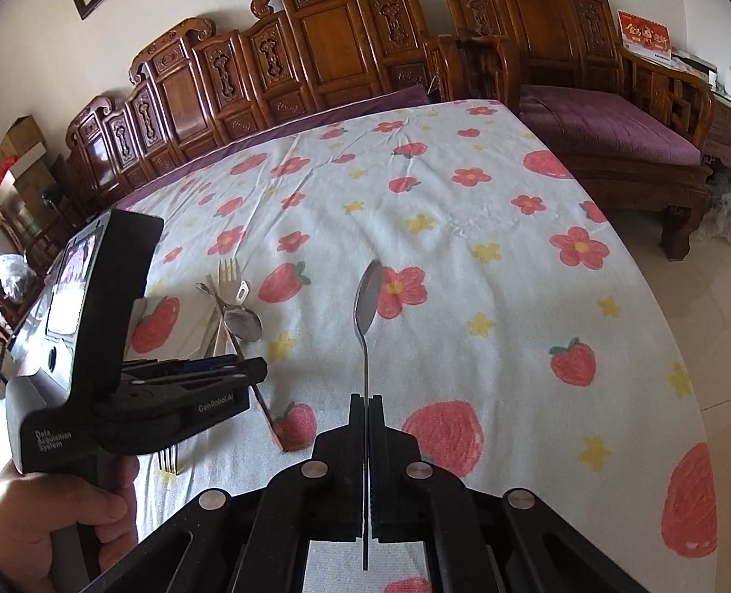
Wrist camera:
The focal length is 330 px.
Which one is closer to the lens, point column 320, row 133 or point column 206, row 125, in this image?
Point column 320, row 133.

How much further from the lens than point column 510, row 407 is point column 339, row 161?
0.275 meters.

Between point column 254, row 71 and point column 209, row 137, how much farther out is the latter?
0.181 meters.

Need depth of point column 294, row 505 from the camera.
0.061 meters.

